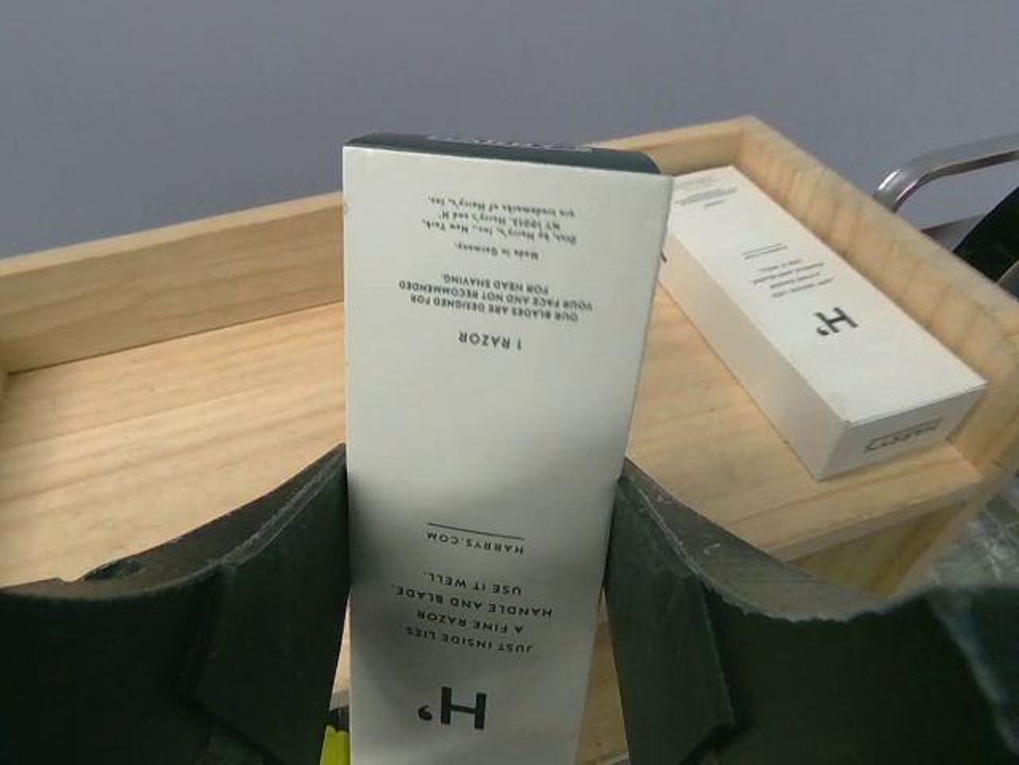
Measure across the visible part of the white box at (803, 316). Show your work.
Actual span ≈ 6.8 cm
Edges: (744, 385), (848, 265)
Apparent span = √((848 − 744)² + (385 − 265)²) = 159 px
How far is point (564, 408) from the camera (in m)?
0.112
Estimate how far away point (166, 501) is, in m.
0.235
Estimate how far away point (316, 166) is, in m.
0.419
